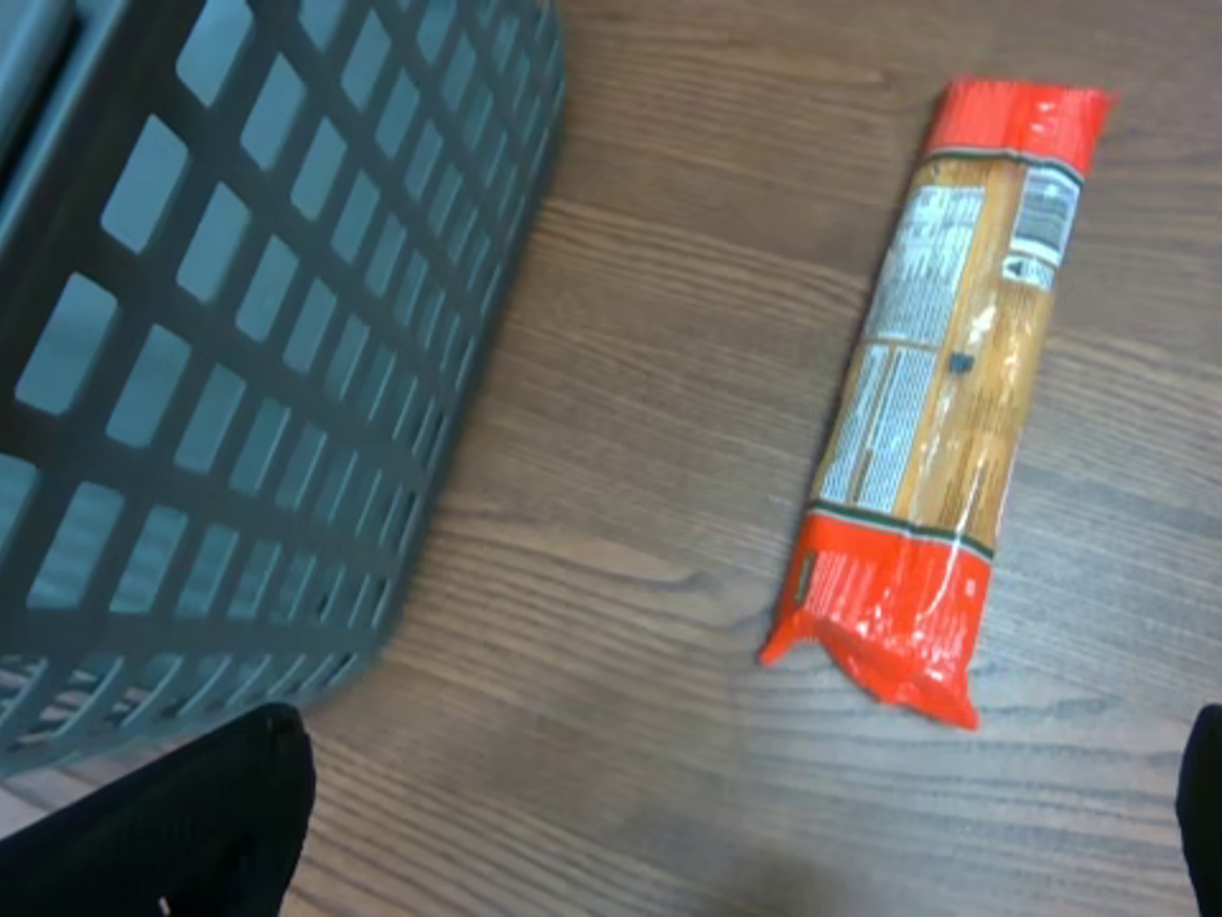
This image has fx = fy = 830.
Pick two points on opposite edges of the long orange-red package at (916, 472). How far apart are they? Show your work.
True size ≈ 28.4 cm
Edges: (869, 690), (1001, 83)
Size in pixels = √((1001 − 869)² + (690 − 83)²) = 621 px
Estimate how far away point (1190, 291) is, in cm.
39.2
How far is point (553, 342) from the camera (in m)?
0.404
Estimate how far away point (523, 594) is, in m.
0.371
